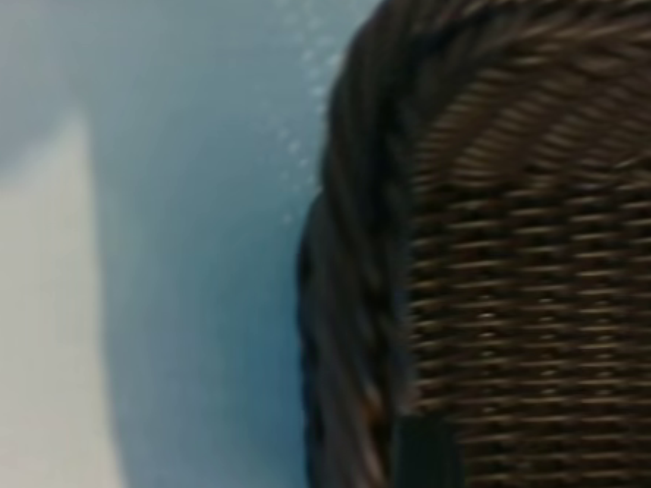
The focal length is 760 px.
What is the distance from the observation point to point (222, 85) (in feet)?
0.590

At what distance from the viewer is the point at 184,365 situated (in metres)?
0.183

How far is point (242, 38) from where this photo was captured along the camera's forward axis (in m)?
0.180

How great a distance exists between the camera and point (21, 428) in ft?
0.564

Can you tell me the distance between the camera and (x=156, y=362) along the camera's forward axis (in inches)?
7.12

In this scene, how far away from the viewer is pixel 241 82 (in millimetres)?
181
